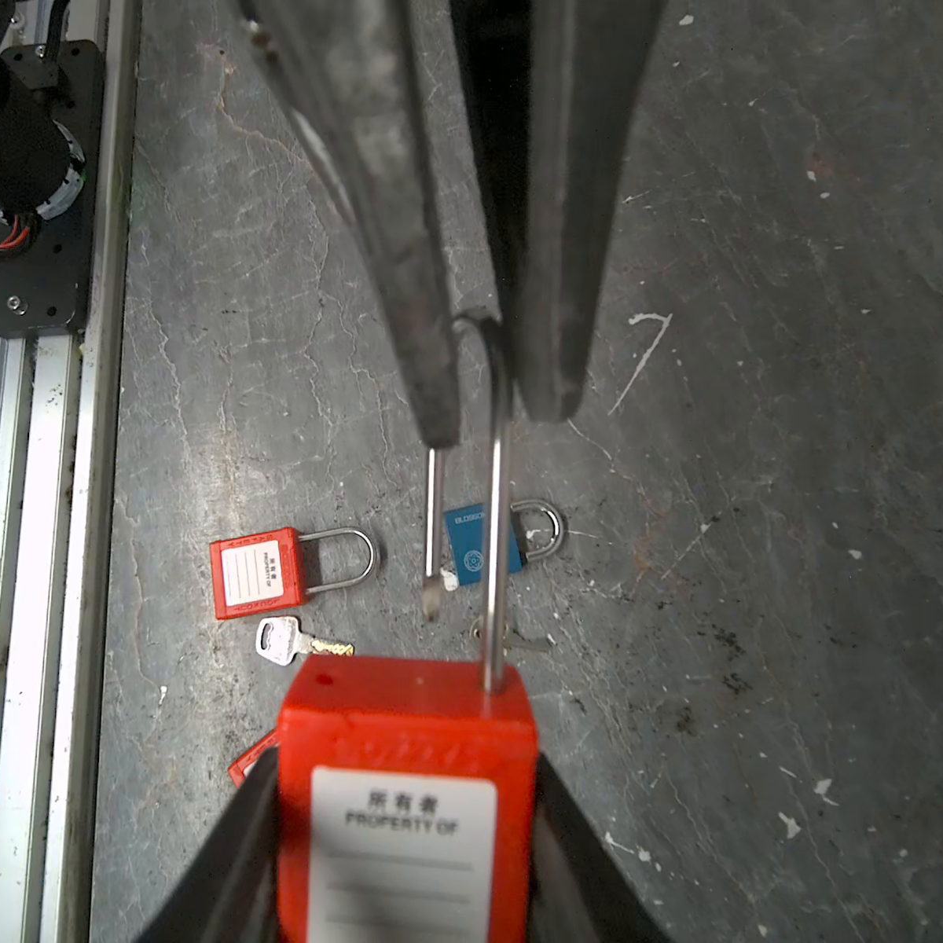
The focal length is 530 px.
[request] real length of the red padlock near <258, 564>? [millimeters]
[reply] 87 mm
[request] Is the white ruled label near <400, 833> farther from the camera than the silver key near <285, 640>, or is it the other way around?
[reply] The silver key
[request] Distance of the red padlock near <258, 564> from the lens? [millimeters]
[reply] 277 mm
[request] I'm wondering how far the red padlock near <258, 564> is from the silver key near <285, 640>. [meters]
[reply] 0.043 m
